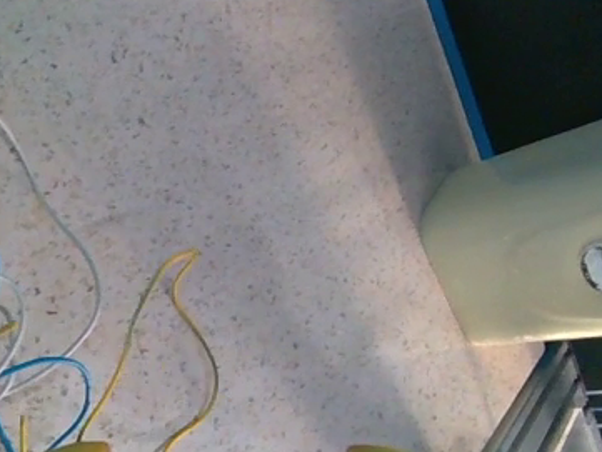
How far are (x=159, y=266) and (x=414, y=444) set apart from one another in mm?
225

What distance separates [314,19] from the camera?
446 mm

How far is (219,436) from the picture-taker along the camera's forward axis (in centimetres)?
29.3

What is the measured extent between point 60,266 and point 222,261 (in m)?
0.093

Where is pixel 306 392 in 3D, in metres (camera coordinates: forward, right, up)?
(0.349, 0.002, -0.089)

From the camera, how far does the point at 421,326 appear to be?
0.463m

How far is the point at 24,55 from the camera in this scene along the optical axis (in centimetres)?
25.7

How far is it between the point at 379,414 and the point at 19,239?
0.248 metres

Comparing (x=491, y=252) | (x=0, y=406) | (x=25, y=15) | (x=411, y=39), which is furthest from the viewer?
(x=411, y=39)

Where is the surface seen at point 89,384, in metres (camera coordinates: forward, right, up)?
(0.245, -0.083, -0.062)

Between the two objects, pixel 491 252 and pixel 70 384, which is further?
pixel 491 252

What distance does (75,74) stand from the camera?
275mm

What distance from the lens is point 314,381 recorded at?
0.356 meters

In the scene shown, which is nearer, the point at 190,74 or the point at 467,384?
the point at 190,74

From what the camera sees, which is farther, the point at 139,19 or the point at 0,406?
the point at 139,19

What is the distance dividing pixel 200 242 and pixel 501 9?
45.4 centimetres

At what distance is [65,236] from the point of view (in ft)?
0.830

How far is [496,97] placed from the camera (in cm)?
66.3

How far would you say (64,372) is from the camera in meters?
0.238

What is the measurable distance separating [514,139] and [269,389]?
0.437 meters

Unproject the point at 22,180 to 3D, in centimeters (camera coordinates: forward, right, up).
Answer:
(24.3, -10.9, 1.8)

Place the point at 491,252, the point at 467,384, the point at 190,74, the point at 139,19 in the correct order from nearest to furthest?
the point at 139,19 < the point at 190,74 < the point at 491,252 < the point at 467,384

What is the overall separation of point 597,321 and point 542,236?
6.8cm
